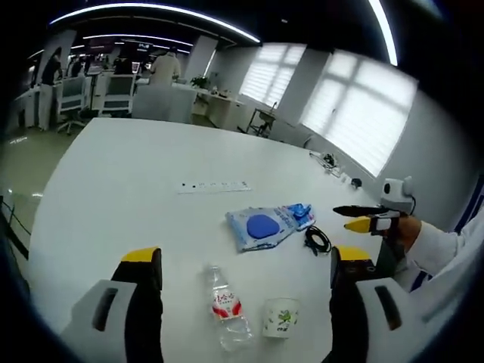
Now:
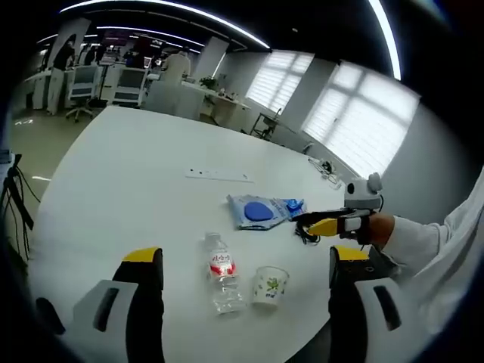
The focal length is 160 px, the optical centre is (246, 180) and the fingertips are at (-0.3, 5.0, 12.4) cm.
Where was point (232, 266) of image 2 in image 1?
[237, 304]
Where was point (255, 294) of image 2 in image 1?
[265, 328]
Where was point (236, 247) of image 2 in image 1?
[240, 275]
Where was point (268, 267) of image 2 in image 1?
[279, 298]
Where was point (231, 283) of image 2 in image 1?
[237, 320]
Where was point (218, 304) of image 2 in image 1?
[224, 342]
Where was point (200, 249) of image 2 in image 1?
[201, 282]
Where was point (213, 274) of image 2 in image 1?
[217, 316]
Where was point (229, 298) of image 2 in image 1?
[236, 336]
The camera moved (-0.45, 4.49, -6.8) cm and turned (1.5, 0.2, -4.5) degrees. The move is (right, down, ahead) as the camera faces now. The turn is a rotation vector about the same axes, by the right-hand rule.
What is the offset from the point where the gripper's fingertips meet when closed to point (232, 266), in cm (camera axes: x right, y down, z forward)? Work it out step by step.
Same point in image 1: (237, 304)
Lens distortion: too large to triangulate
Depth by eye ≈ 25.9 cm
Right of the camera ≈ -2.5 cm
Down from the camera ≈ 15.5 cm
Offset = (right, down, depth) - fingertips = (-2.5, 15.5, 25.9) - (-0.3, 5.0, 12.4) = (-2.2, 10.5, 13.5) cm
Would the fingertips close on that exact spot? no
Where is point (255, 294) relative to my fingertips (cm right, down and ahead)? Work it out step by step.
Same point in image 1: (265, 328)
Lens distortion: too large to triangulate
Depth by eye ≈ 24.7 cm
Right of the camera ≈ 1.6 cm
Down from the camera ≈ 21.7 cm
Offset = (right, down, depth) - fingertips = (1.6, 21.7, 24.7) - (-0.3, 5.0, 12.4) = (1.9, 16.7, 12.3) cm
Would the fingertips close on that exact spot? no
